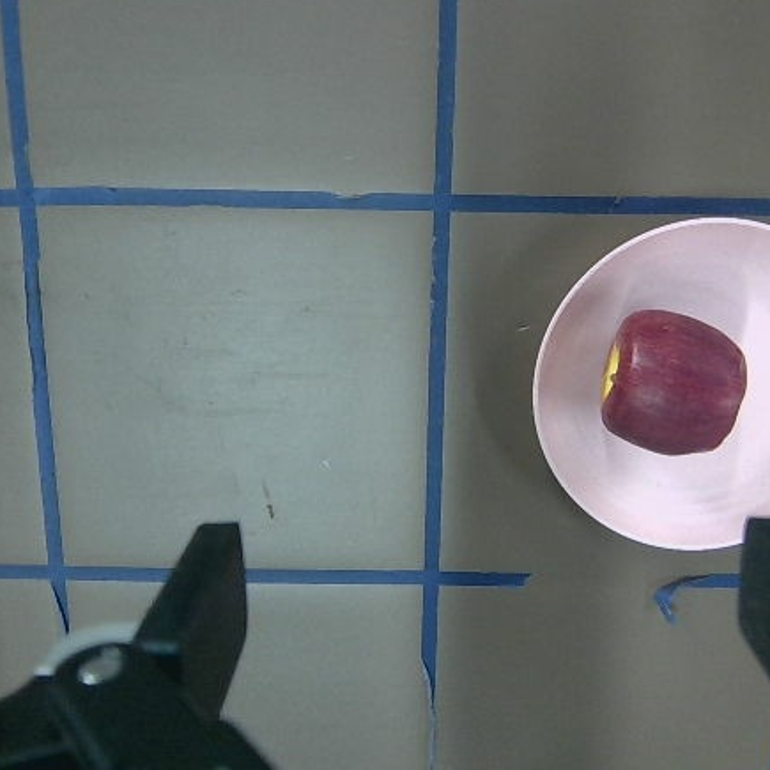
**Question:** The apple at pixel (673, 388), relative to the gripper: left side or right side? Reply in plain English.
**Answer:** With the gripper as reference, the apple at pixel (673, 388) sits to the right.

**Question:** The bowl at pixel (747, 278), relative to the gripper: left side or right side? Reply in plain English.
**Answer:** With the gripper as reference, the bowl at pixel (747, 278) sits to the right.

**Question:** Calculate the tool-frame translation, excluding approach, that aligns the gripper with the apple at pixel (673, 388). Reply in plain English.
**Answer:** Aligning the claw with the apple at pixel (673, 388) in gripper coordinates takes 107 mm right and 40 mm down.

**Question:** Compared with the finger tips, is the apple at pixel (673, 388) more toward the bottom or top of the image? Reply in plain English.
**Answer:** The apple at pixel (673, 388) is nearer the top of the image than the finger tips.

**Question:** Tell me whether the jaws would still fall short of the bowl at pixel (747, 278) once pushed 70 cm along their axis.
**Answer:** nope

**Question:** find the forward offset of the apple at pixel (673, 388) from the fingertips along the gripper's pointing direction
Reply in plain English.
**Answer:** In the pointing direction, the distance still to close between the jaws and the apple at pixel (673, 388) is 264 mm.

